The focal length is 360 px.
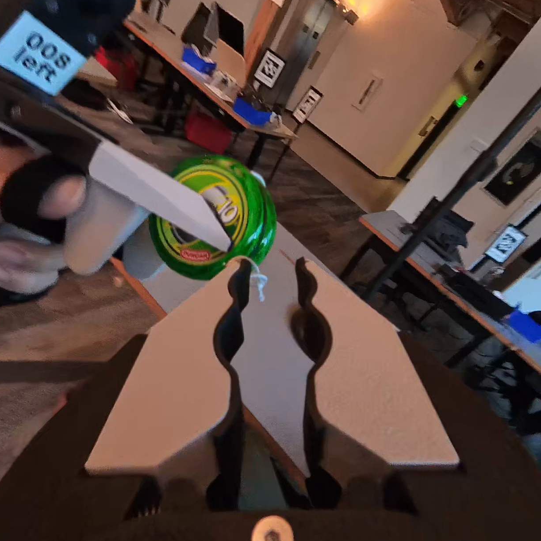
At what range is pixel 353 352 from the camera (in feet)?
0.282

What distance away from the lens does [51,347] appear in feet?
4.779

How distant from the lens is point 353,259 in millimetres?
2796

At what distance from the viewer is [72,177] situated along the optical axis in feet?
0.527

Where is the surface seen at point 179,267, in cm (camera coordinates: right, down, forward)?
(-4.1, 0.0, 16.5)

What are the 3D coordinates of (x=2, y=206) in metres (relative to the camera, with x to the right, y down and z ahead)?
(-0.114, -0.026, 0.158)

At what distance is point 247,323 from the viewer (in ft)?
2.989

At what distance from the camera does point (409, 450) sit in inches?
2.48

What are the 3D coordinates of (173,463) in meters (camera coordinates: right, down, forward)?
(-0.017, 0.035, 0.062)

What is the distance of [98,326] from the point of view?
1.643 metres

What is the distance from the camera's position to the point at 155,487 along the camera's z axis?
61 millimetres

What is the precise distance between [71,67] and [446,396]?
0.827ft

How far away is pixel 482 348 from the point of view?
373.9cm
